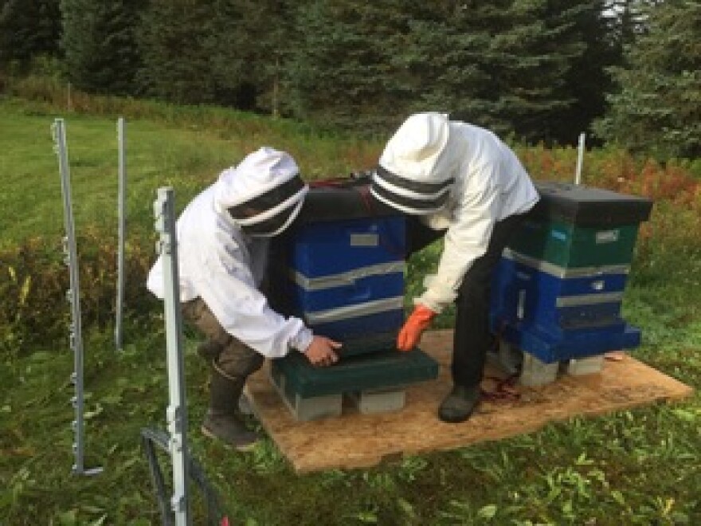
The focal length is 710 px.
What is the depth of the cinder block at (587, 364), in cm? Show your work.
Endpoints: (565, 369), (604, 363)
Actual size ≈ 22.7 cm
Apparent size = √((604 - 565)² + (369 - 363)²) = 39 px
Depth = focal length · actual size / apparent size = 710 · 22.7 / 39 = 413.3 cm
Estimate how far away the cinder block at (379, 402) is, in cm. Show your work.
Endpoints: (354, 403), (405, 400)
Actual size ≈ 26.1 cm
Apparent size = √((405 - 354)² + (403 - 400)²) = 51 px
Depth = focal length · actual size / apparent size = 710 · 26.1 / 51 = 363.4 cm
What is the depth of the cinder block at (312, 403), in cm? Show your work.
Endpoints: (271, 380), (342, 405)
Actual size ≈ 37.5 cm
Apparent size = √((342 - 271)² + (405 - 380)²) = 75 px
Depth = focal length · actual size / apparent size = 710 · 37.5 / 75 = 355.0 cm
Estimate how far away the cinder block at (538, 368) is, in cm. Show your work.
Endpoints: (521, 369), (558, 369)
Actual size ≈ 20.9 cm
Apparent size = 558 - 521 = 37 px
Depth = focal length · actual size / apparent size = 710 · 20.9 / 37 = 401.1 cm
